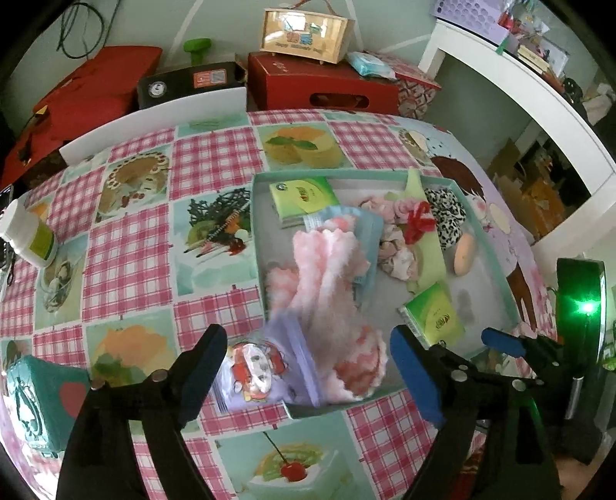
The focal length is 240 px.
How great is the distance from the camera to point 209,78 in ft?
0.93

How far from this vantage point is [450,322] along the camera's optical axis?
0.19 m

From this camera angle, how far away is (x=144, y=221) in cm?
21.9

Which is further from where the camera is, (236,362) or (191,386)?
(236,362)

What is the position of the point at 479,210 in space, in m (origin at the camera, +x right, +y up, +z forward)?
(0.281, 0.088, 0.304)

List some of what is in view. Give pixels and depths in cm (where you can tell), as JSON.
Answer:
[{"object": "white bottle", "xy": [28, 240]}, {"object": "green tissue pack", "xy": [432, 317], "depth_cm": 18.9}, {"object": "checked tablecloth", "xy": [216, 162], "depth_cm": 26.7}, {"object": "pink fluffy sock", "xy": [327, 277], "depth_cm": 16.0}, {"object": "teal box", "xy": [34, 400]}, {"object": "purple baby wipes pack", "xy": [266, 371], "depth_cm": 13.1}]

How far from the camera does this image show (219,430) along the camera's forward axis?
0.15 m

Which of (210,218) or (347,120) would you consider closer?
(210,218)

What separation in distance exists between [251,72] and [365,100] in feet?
0.93

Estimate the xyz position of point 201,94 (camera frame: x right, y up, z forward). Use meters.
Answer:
(-0.178, 0.289, 0.294)

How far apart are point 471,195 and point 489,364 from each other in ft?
0.89

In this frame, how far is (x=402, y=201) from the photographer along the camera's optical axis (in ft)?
0.75

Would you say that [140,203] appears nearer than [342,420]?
No

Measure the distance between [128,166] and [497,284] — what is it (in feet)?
1.74

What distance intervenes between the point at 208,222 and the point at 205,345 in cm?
17.1

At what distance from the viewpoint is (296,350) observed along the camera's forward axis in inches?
5.39

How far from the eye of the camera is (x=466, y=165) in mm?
355

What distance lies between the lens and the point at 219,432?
0.15 m
